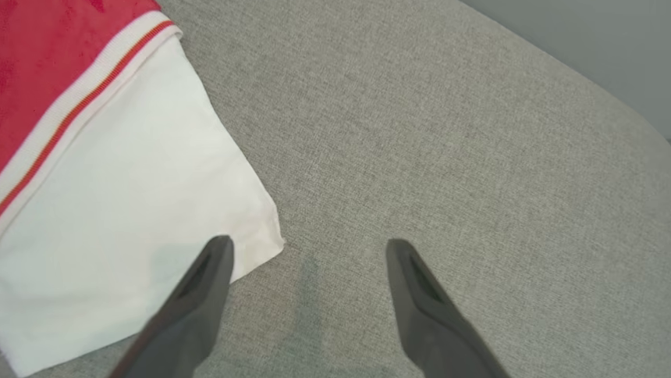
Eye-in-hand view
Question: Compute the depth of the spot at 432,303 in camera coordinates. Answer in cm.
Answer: That's 9 centimetres.

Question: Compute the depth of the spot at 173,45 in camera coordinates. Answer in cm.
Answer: That's 19 centimetres.

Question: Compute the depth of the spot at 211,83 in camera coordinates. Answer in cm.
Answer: That's 20 centimetres.

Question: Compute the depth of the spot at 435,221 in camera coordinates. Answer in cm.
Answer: That's 22 centimetres.

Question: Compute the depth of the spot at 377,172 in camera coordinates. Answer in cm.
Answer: That's 22 centimetres.

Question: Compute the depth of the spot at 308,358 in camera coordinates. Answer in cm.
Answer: That's 18 centimetres.

